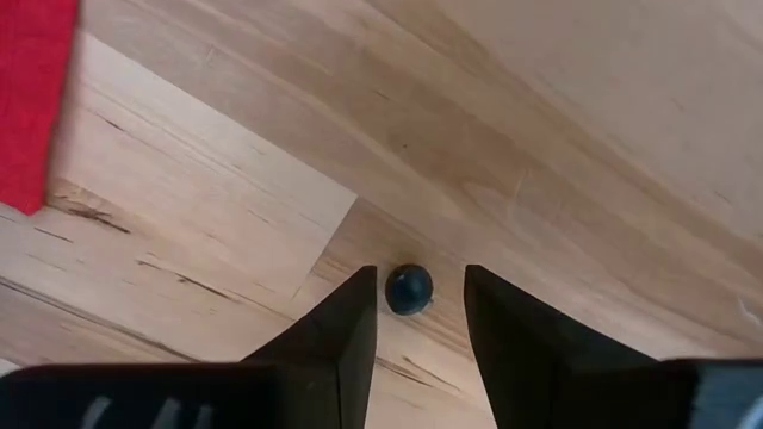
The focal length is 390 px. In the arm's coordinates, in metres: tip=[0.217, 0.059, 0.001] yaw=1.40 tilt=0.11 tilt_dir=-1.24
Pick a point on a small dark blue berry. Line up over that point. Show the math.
Small dark blue berry: pixel (409, 288)
Spot straight below the gripper: (426, 254)
Offset right in the image ≈ -0.005 m
Offset up in the image ≈ -0.008 m
Image right, in the arm's axes = (cos(yaw), sin(yaw)) = (cos(1.40), sin(1.40)) = (0.170, 0.985)
Image up, in the arm's axes = (-sin(yaw), cos(yaw)) = (-0.985, 0.170)
Move = offset right × image right + offset up × image up = -0.005 × (0.170, 0.985) + (-0.008) × (-0.985, 0.170) = (0.007, -0.006) m
New position = tip + move = (0.217, 0.059) + (0.007, -0.006) = (0.224, 0.053) m
Distance to move = √(0.007² + (-0.006)²) = 0.009 m
Lined up before the move (within 0.02 m)? 0.009 < 0.02, so yes
